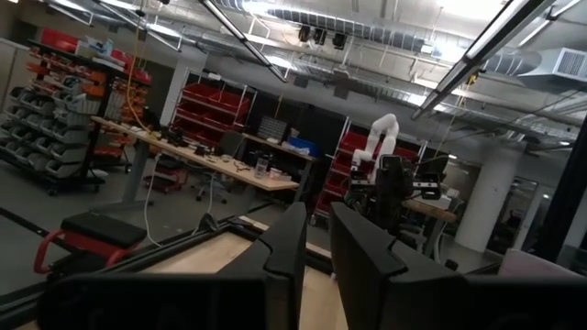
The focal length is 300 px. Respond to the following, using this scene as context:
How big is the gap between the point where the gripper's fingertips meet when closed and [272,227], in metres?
0.03

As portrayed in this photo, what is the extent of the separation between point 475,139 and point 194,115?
169.52 inches

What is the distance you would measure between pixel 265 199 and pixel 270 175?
1.72m

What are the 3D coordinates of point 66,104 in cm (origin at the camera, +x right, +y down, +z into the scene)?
(-186.9, -51.2, 239.8)

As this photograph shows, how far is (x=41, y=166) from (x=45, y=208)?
0.49m

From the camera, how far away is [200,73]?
14.284 feet

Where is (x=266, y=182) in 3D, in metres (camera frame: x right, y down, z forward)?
(-0.201, 0.105, 2.057)

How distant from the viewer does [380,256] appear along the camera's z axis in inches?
2.63

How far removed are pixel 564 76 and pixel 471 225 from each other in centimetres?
253.6

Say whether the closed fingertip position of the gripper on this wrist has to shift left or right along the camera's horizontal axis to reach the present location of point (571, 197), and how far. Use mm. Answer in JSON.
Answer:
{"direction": "right", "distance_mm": 539}

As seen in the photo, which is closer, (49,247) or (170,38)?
(49,247)

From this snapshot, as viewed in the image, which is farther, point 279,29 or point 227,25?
point 279,29

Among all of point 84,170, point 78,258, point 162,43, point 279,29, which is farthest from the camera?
point 162,43

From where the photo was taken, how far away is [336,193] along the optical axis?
394.2cm

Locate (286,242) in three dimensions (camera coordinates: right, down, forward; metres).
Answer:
(-0.002, 0.018, 0.073)

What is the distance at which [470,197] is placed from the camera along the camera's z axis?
466.0 cm

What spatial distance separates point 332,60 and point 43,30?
10.395 ft

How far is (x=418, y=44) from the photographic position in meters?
3.32

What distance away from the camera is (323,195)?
3967 mm

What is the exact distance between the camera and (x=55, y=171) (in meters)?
2.38

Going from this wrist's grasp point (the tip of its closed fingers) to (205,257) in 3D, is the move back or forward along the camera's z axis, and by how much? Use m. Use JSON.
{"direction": "forward", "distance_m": 0.523}

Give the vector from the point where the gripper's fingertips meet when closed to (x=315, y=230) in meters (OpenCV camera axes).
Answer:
(0.247, 0.772, 3.630)

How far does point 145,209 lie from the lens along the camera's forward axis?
105.44 inches

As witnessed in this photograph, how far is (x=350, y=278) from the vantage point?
8.4 cm

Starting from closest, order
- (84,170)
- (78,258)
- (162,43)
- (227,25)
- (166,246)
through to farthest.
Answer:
1. (166,246)
2. (78,258)
3. (84,170)
4. (227,25)
5. (162,43)

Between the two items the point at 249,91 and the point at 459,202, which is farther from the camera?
the point at 249,91

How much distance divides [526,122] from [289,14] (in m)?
3.51
